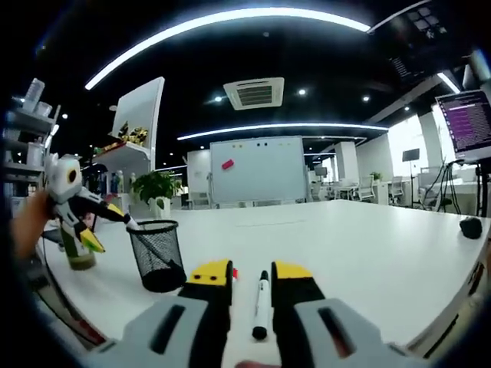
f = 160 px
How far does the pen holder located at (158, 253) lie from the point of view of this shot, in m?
0.177 meters
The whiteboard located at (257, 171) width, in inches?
23.1 inches
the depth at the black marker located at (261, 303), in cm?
14.5 centimeters
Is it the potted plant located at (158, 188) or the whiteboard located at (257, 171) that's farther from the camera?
the whiteboard
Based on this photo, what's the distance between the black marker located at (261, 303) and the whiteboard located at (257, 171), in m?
1.358 meters
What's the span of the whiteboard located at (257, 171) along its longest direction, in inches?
35.0 inches
